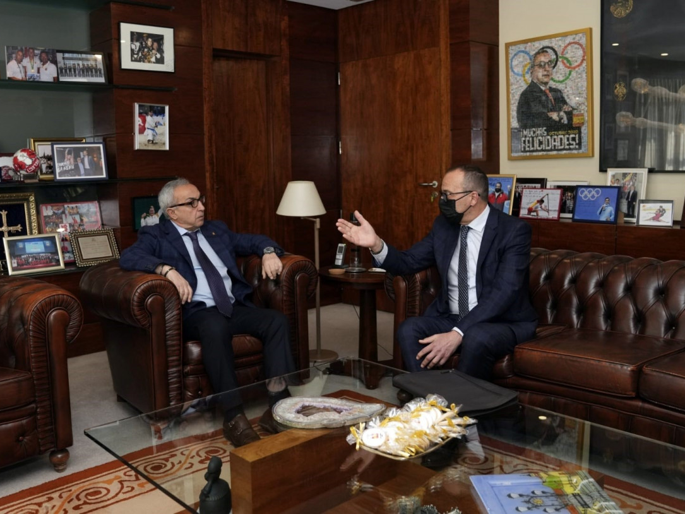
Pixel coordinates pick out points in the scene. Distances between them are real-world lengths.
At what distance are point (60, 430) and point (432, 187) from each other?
3.61 metres

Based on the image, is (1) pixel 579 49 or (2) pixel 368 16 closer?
(1) pixel 579 49

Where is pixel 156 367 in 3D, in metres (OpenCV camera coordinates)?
(-0.84, 0.50, 3.24)

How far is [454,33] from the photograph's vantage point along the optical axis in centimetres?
542

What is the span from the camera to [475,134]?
542 cm

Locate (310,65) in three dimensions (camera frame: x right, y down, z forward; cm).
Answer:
(-28, -165, 618)

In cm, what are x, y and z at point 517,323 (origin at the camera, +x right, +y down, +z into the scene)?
(83, 32, 340)

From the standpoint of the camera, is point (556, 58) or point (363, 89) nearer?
point (556, 58)

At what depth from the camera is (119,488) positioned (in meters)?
2.77

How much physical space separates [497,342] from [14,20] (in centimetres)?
383

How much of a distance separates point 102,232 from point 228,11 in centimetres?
198

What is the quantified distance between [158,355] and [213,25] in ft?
10.2

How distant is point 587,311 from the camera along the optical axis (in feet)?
11.6

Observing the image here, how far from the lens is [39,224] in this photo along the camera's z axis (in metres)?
4.85

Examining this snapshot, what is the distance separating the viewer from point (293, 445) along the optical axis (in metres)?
2.05

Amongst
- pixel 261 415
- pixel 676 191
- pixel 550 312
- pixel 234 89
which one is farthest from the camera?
pixel 234 89

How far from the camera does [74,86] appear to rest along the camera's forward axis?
15.9ft

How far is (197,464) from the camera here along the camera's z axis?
6.76ft

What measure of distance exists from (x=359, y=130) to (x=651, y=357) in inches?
151

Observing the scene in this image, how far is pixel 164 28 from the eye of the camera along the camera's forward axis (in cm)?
507

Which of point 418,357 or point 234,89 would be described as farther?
point 234,89

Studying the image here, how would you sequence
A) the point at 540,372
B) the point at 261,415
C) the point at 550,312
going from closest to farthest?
the point at 261,415
the point at 540,372
the point at 550,312

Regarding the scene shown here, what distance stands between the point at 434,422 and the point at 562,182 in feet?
11.2
